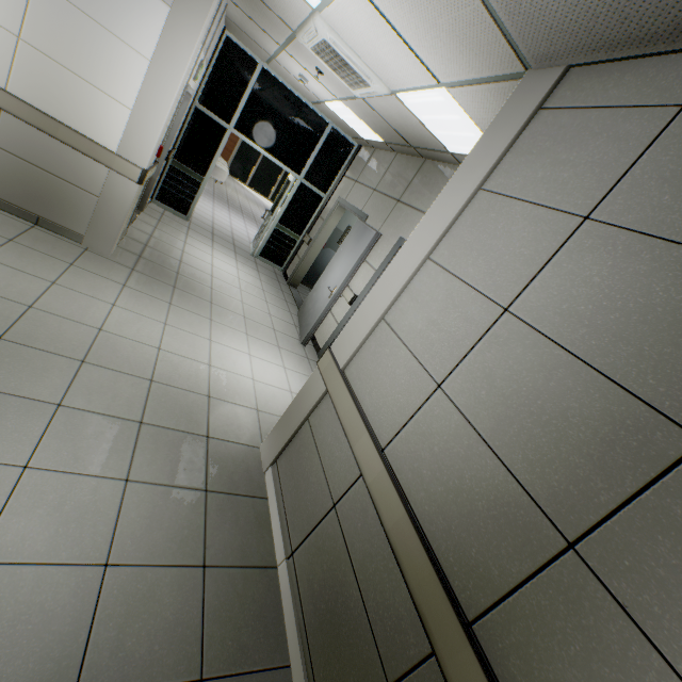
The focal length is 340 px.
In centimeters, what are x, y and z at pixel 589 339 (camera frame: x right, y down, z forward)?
(93, -1, 127)

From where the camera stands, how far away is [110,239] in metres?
4.07

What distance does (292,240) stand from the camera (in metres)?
8.07

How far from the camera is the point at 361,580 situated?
1691 mm

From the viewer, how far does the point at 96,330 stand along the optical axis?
301 centimetres

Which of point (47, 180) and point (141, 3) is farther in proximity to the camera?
point (47, 180)

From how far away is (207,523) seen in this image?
7.18ft

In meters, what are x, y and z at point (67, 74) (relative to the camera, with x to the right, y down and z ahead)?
(-2.62, -2.56, 3.27)

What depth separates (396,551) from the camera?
1.53 m

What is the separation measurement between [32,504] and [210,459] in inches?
41.0

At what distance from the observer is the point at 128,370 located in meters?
2.86

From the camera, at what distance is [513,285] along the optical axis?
5.31 feet

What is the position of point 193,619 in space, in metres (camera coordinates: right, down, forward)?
(-0.75, 1.42, 1.74)

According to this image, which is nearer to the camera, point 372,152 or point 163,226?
point 163,226

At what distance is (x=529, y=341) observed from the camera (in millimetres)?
1455

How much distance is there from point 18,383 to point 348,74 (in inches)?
165

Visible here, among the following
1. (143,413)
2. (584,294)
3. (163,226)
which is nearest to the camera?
(584,294)

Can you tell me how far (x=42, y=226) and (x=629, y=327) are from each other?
17.2 ft

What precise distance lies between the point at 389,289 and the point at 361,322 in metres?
0.31

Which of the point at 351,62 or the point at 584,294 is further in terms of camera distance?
the point at 351,62

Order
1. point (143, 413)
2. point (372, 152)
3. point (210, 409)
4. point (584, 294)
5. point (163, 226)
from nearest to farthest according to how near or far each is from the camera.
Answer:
point (584, 294) → point (143, 413) → point (210, 409) → point (163, 226) → point (372, 152)

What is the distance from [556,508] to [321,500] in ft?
4.54

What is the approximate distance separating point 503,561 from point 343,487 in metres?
0.99
